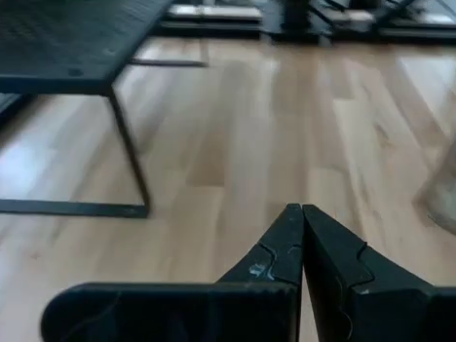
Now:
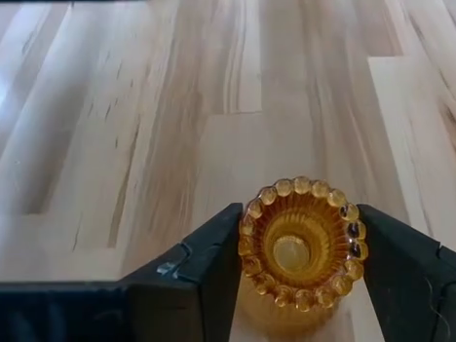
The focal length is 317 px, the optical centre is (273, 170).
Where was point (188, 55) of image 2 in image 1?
[230, 93]
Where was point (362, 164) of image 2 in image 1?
[326, 145]
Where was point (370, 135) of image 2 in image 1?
[331, 133]
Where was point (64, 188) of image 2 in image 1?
[159, 146]
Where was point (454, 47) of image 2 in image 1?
[385, 97]
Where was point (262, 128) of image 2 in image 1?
[270, 127]
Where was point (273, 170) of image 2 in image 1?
[275, 144]
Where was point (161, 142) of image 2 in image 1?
[213, 130]
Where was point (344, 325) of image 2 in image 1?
hidden
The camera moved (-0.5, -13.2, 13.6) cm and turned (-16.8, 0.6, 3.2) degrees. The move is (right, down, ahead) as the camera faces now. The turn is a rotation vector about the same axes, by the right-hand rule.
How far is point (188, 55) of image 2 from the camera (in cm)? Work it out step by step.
Same point in image 1: (230, 93)
Lens distortion: small
Corrected for the turn = (230, 93) rotated by (16.8, -0.6, -3.2) degrees = (213, -13)
Parallax in y = -13 - 55 = -68 px
Pixels from centre = -13 - 170 = -183 px
Depth = (focal length * move down - pixels from centre * move ahead) / parallax = (317 * (-13.2) - (-183) * 13.6) / (-68) = (-4184.4 - (-2488.8)) / (-68) = -1695.6 / (-68) = 24.9 cm
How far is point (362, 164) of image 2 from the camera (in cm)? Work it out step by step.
Same point in image 1: (326, 145)
Lens distortion: small
Corrected for the turn = (326, 145) rotated by (16.8, -0.6, -3.2) degrees = (322, 43)
Parallax in y = 43 - 164 = -121 px
Pixels from centre = 43 - 170 = -127 px
Depth = (focal length * move down - pixels from centre * move ahead) / parallax = (317 * (-13.2) - (-127) * 13.6) / (-121) = (-4184.4 - (-1727.2)) / (-121) = -2457.2 / (-121) = 20.3 cm
